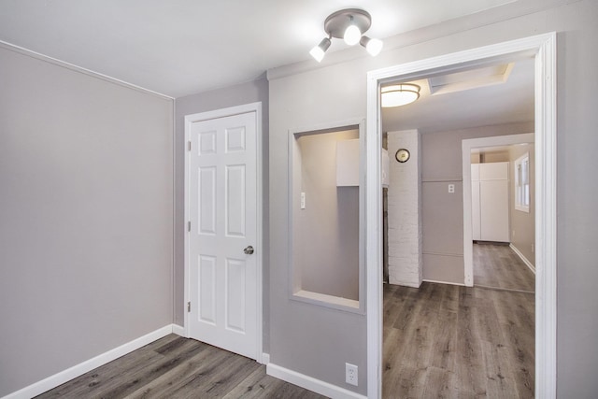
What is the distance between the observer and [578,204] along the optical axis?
1354 mm

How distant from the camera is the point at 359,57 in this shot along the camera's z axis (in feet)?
6.16

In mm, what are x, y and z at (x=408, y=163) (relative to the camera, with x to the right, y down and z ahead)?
(1655, -535, 4359)

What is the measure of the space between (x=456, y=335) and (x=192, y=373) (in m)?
2.44

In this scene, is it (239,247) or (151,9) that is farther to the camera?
(239,247)

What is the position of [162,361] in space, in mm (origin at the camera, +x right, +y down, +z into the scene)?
(-1143, 1349, 2414)

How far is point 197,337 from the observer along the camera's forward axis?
2.76m

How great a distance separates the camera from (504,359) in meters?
2.42

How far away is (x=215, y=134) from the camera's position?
105 inches

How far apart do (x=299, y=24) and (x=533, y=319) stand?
3757 millimetres

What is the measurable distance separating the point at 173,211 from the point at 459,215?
155 inches

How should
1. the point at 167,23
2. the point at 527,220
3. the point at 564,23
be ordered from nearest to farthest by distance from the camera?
the point at 564,23 < the point at 167,23 < the point at 527,220

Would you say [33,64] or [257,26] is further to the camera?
[33,64]

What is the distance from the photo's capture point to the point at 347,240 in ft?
10.8

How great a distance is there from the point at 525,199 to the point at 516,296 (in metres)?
2.87

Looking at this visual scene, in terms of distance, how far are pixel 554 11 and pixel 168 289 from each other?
346cm

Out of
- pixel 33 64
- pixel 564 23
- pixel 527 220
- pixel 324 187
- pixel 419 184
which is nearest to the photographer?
pixel 564 23

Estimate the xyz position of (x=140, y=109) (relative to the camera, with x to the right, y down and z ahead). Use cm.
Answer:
(-145, -82, 265)

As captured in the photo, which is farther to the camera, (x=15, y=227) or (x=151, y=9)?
(x=15, y=227)

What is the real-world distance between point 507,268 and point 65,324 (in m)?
6.24

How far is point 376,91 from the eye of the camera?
182 cm

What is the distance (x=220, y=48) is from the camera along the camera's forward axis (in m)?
1.93

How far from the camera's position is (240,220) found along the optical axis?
8.25ft
